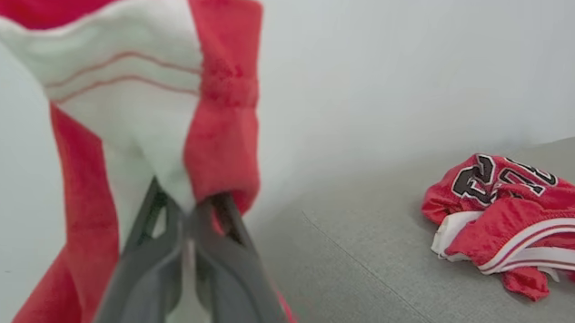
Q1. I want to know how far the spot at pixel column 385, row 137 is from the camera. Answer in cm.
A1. 96.8 centimeters

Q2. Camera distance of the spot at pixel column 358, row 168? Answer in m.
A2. 0.962 meters

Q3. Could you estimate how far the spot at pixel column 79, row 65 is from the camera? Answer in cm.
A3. 7.6 centimeters

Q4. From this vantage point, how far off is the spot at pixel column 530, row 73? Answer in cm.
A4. 122.4 centimeters

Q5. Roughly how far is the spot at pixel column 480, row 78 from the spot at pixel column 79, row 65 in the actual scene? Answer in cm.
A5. 111.7 centimeters

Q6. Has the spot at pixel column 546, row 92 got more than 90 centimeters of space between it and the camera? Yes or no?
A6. yes

